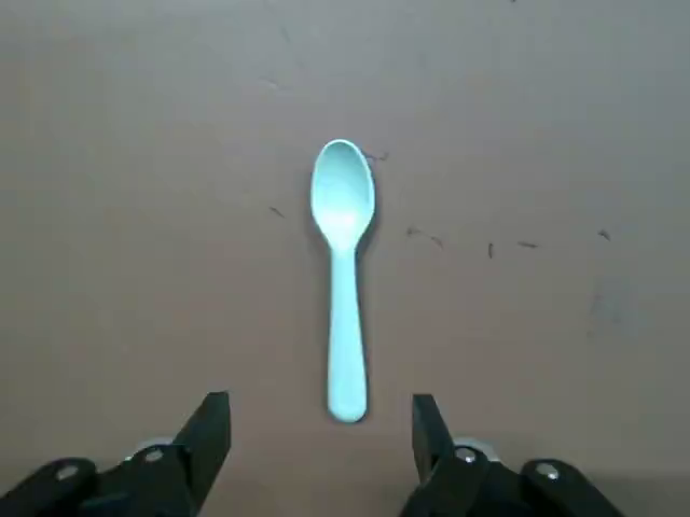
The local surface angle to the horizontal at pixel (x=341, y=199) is 3°.
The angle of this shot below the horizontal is 77°.
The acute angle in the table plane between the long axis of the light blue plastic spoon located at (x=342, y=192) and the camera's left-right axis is 89°.
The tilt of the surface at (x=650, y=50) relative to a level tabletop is 0°.
